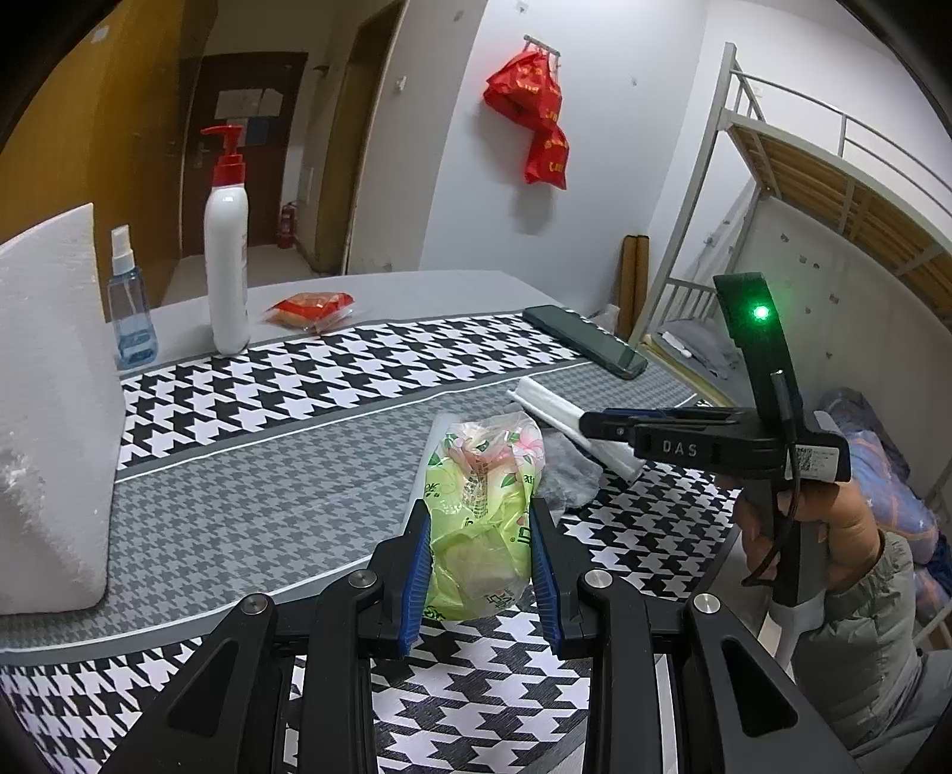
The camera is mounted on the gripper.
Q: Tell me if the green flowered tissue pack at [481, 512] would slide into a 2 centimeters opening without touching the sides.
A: no
